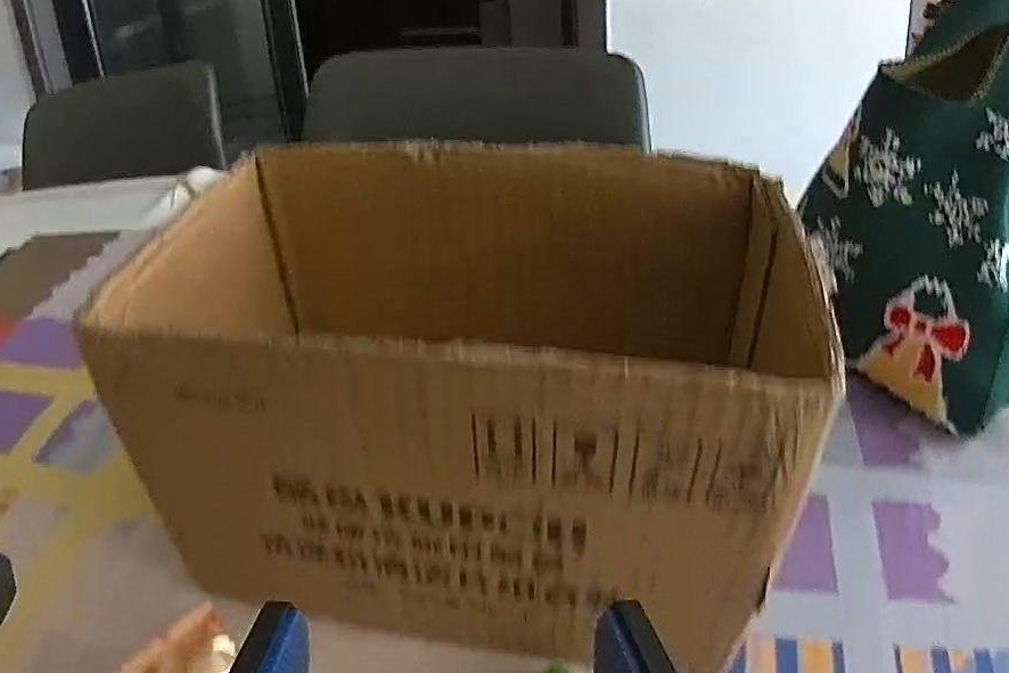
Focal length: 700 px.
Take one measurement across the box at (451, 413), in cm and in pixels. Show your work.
True span ≈ 20.1 cm
Edge pixels: (422, 635), (487, 147)
Apparent span = √((487 − 422)² + (635 − 147)²) = 492 px
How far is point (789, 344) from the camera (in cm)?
21.1
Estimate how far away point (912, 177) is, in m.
0.282
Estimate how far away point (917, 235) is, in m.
0.291
